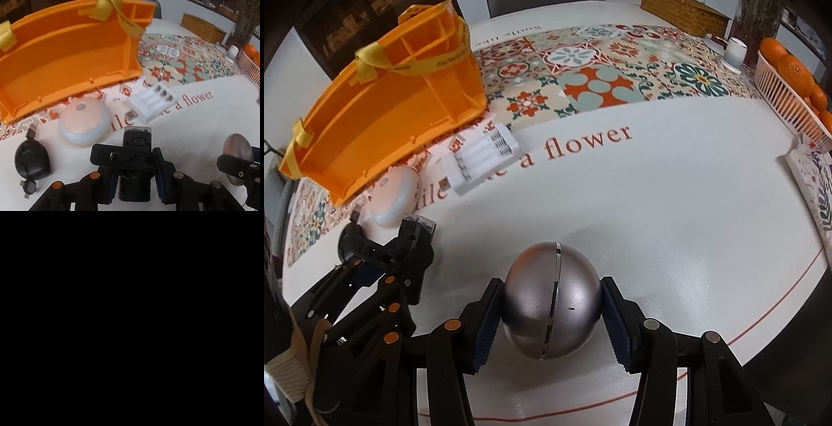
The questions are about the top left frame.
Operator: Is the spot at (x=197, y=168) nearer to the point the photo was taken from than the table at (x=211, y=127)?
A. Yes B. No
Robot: A. Yes
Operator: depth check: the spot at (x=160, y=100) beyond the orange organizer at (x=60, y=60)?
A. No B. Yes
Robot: B. Yes
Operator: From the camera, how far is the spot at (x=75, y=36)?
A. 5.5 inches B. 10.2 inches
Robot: A. 5.5 inches
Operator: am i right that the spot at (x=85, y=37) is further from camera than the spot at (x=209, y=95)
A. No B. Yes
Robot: A. No
